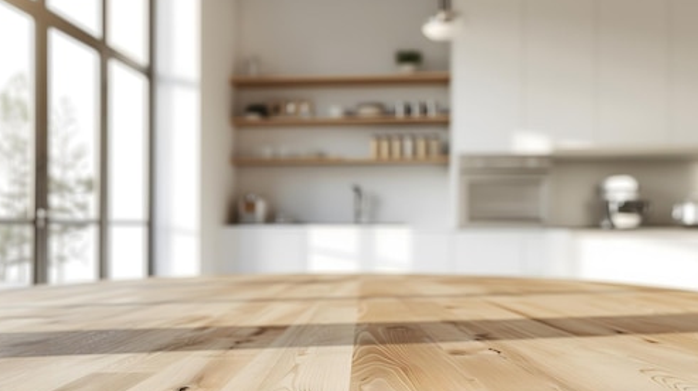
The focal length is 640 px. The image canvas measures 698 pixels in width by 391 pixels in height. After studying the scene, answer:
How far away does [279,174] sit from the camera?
197 inches

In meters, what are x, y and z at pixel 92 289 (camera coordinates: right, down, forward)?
(-0.61, 0.22, 1.50)

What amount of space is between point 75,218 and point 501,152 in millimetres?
2657

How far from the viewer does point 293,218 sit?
4.96 m

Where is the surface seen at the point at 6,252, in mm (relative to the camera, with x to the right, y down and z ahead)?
(-1432, 240, 2649)

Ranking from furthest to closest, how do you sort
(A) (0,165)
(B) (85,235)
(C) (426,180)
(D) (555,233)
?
(C) (426,180) > (D) (555,233) > (B) (85,235) > (A) (0,165)

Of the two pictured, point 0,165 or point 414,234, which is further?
point 414,234

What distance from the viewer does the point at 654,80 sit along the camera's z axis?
4.26 meters

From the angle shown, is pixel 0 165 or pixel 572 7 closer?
pixel 0 165

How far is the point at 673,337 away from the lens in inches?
35.4

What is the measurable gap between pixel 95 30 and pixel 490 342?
3.33 metres

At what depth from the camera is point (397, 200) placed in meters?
4.93

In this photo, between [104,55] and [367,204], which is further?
[367,204]

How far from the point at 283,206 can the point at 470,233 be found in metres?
1.52

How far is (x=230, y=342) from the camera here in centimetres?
84

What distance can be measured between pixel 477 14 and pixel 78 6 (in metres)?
2.48

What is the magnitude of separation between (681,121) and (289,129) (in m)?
2.72

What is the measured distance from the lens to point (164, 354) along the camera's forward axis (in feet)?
2.48

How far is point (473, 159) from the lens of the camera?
4.32 meters

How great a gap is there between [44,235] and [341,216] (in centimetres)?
247

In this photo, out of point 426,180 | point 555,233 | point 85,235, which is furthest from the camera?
point 426,180

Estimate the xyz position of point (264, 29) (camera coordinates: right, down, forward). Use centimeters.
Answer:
(-66, -130, 504)

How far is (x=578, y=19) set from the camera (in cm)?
428
